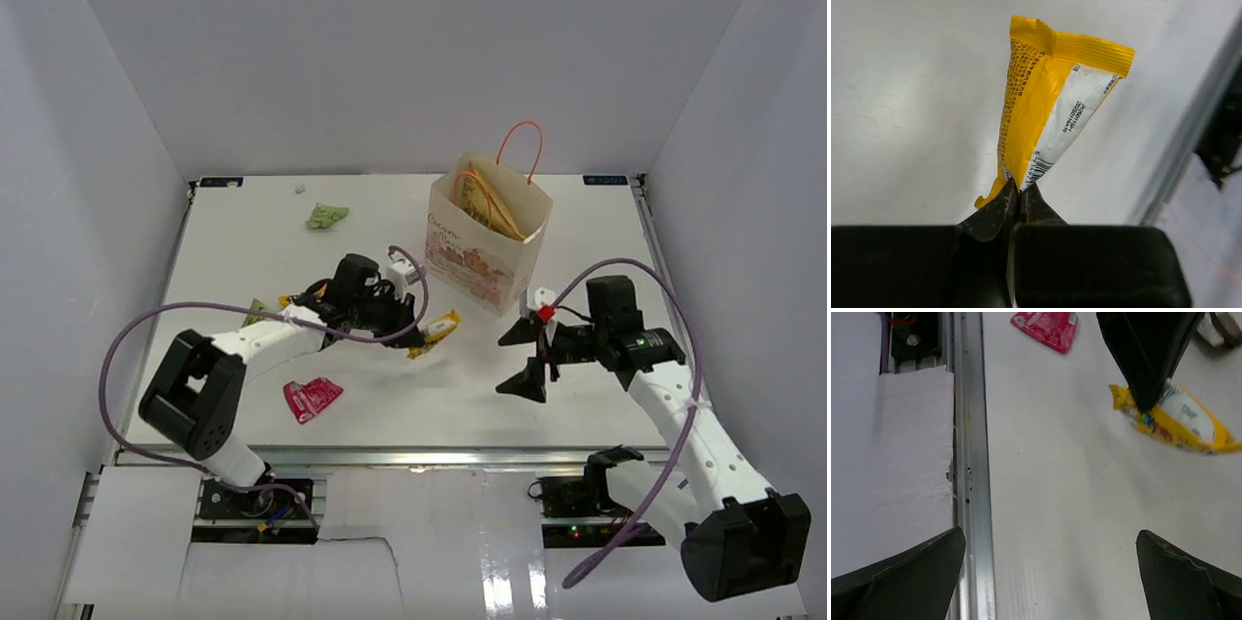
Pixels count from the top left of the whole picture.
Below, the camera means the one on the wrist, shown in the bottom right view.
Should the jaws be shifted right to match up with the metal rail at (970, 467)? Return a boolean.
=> False
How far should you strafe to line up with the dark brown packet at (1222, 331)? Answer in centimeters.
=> right by 19.8
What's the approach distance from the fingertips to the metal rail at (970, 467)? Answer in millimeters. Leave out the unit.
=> 182
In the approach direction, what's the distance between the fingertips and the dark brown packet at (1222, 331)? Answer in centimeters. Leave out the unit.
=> 31.2
